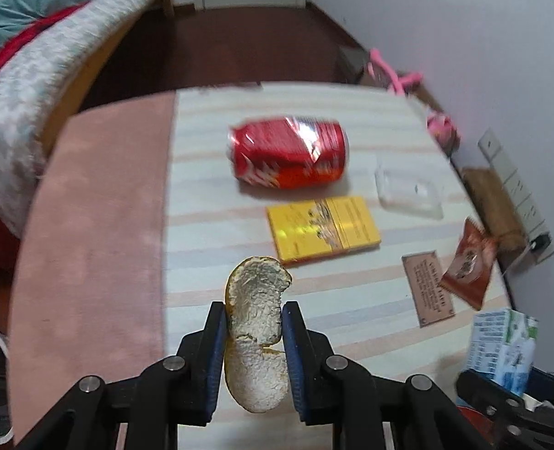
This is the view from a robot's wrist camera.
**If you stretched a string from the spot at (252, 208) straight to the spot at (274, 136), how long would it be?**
8.1cm

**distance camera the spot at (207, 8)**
179.6cm

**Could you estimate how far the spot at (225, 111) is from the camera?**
37.6cm

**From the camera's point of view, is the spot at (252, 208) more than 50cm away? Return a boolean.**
false

